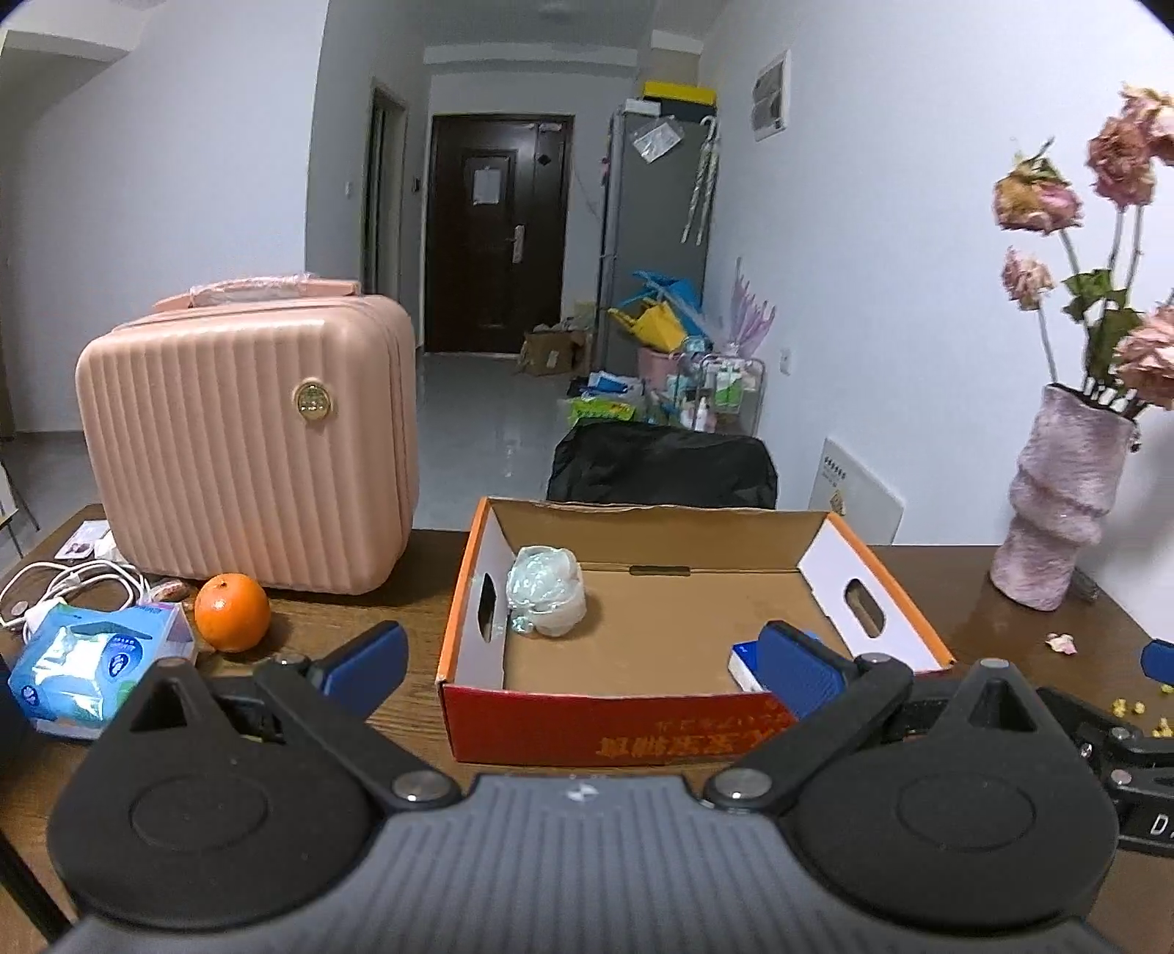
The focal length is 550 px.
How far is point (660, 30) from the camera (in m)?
2.558
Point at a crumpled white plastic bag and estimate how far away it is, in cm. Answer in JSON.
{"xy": [545, 591], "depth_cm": 39.2}
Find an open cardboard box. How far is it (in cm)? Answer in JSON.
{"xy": [469, 585], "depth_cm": 35.4}
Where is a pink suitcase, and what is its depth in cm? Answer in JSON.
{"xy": [250, 447], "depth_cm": 34.9}
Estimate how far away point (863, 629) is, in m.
0.396
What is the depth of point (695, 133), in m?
2.380
